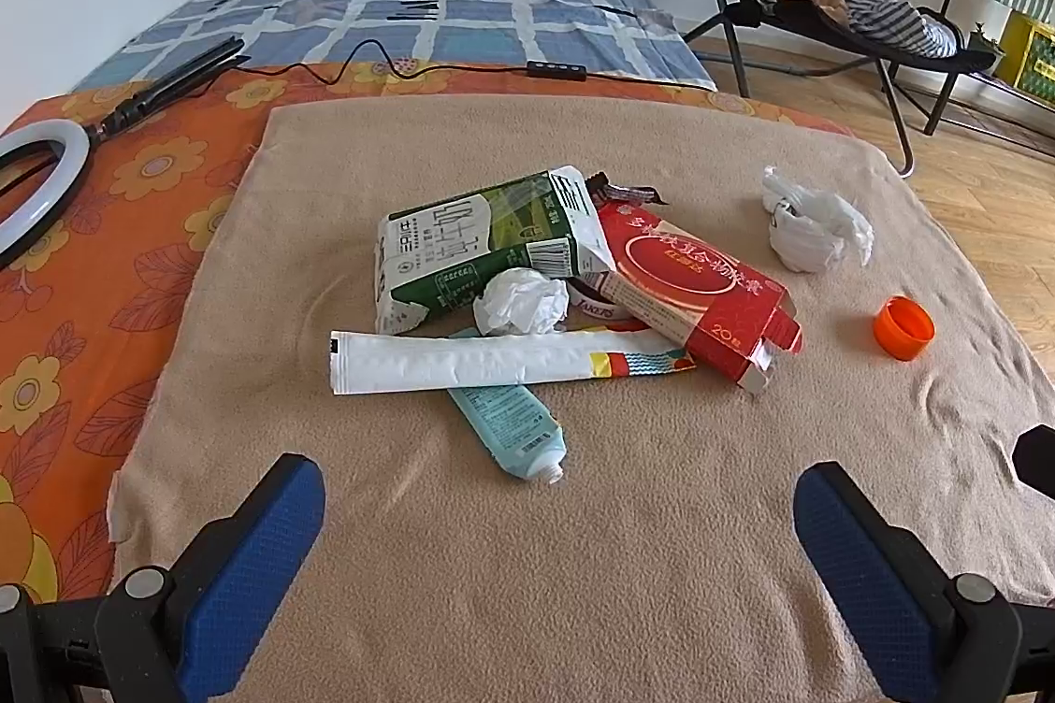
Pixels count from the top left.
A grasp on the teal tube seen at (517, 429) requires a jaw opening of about 3.5 centimetres.
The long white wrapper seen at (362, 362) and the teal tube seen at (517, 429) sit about 8.3 centimetres from each other.
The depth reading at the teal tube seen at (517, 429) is 27.9 centimetres.
